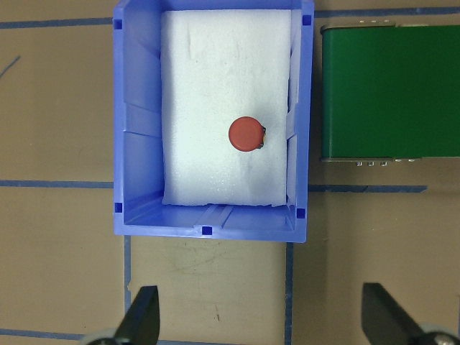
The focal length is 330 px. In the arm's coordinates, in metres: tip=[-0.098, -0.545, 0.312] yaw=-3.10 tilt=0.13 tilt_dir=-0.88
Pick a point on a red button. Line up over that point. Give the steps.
Red button: pixel (246, 132)
Where the gripper would land: (260, 227)
Error right in the picture ≈ -0.012 m
Error up in the picture ≈ 0.101 m
Picture right, in the arm's axes = (cos(yaw), sin(yaw)) = (cos(-3.10), sin(-3.10)) = (-0.999, -0.042)
Picture up, in the arm's axes = (-sin(yaw), cos(yaw)) = (0.042, -0.999)
Move = error right × picture right + error up × picture up = -0.012 × (-0.999, -0.042) + 0.101 × (0.042, -0.999) = (0.016, -0.100) m
New position = tip + move = (-0.098, -0.545) + (0.016, -0.100) = (-0.082, -0.645) m
Length of the move = √(0.016² + (-0.100)²) = 0.101 m
Lined up already (within 0.02 m)? 0.101 ≥ 0.02, so no
